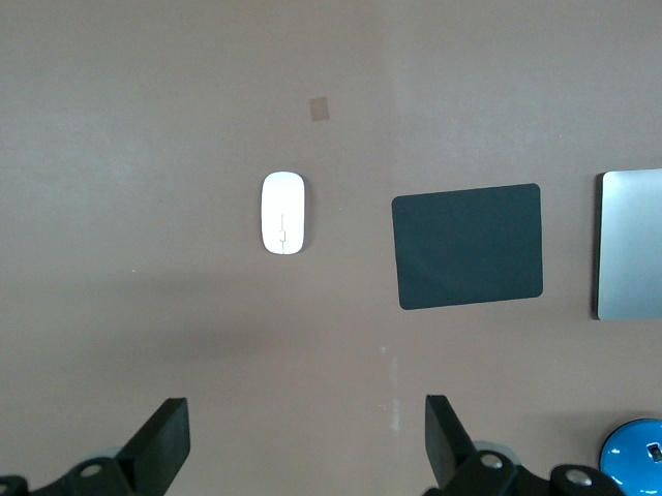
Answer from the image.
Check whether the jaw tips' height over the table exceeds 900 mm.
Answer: No
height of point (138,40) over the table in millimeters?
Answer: 0 mm
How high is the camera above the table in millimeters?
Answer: 561 mm
